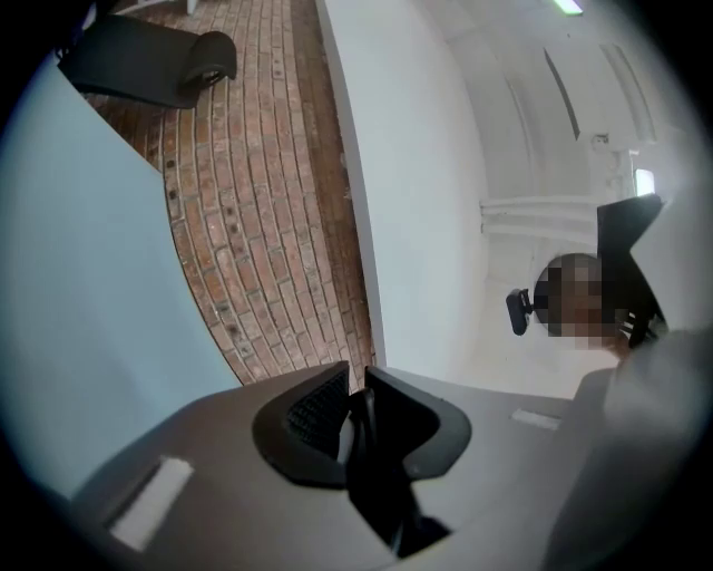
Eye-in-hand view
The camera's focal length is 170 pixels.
Of the surface at (448, 336) and the surface at (315, 338), the one sitting further away is the surface at (448, 336).
How much farther the surface at (413, 212) is than the surface at (308, 210) from the camera: 12.5 cm.
Depth-wise, of the surface at (440, 148) and the surface at (460, 206), the nearer is the surface at (440, 148).
Straight-line distance, the surface at (315, 338) to the surface at (308, 210): 55.8 cm.
The surface at (224, 189) is at a depth of 43.2 cm.
A straight line from the surface at (460, 206) to the surface at (224, 189) would be 132.1 cm long.
The Euclidean distance from the surface at (440, 148) to the surface at (413, 212) measures 52.1 cm.
